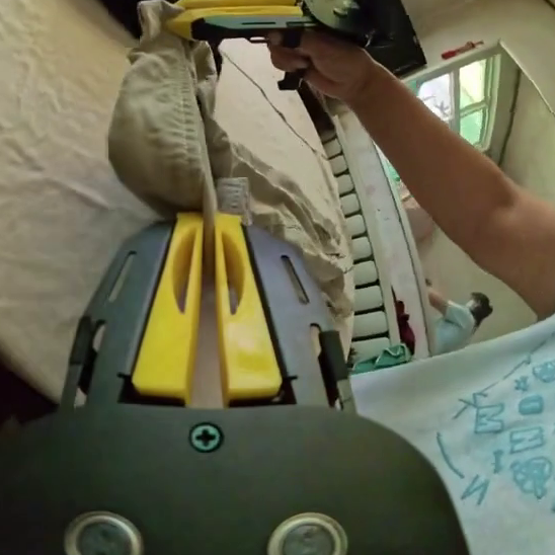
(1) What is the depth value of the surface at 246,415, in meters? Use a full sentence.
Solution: The surface at 246,415 has a depth from the camera of 0.057 meters.
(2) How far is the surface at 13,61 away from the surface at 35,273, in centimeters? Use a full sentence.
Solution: A straight line from the surface at 13,61 to the surface at 35,273 would be 22.1 centimeters long.
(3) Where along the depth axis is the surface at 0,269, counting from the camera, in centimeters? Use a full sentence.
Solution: Relative to the camera, the surface at 0,269 sits at a depth of 14.5 centimeters.
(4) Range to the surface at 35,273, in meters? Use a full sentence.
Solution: The distance between the lens and the surface at 35,273 is 0.173 meters.
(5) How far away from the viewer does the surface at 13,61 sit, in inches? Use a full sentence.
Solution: The range from the camera to the surface at 13,61 is 5.3 inches.
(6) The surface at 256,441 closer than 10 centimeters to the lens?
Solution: yes
